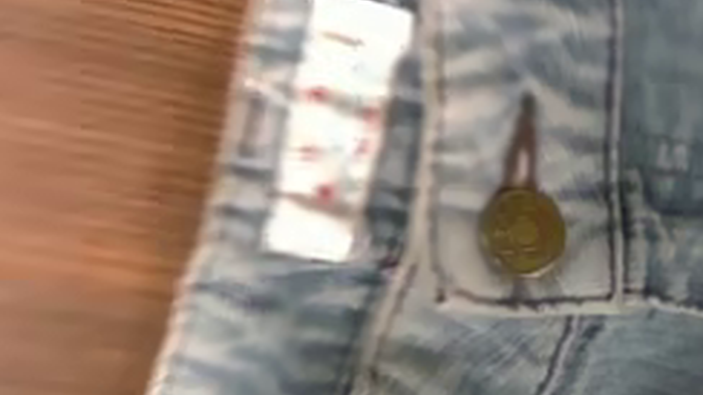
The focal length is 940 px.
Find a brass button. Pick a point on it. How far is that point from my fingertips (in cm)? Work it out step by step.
Where the fingertips would meet: pixel (350, 394), depth ≈ 9.5 cm
Brass button: pixel (520, 220), depth ≈ 19.7 cm
Ahead = object depth - fingertip depth = 19.7 - 9.5 = 10.2 cm
Right of the fingertips ≈ 3.5 cm
Down from the fingertips ≈ -0.1 cm
Distance = √(ahead² + right² + down²) = √(10.2² + 3.5² + (-0.1)²) = 10.8 cm
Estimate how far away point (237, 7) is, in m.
0.179
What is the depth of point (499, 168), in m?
0.195
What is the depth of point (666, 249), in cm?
20.4
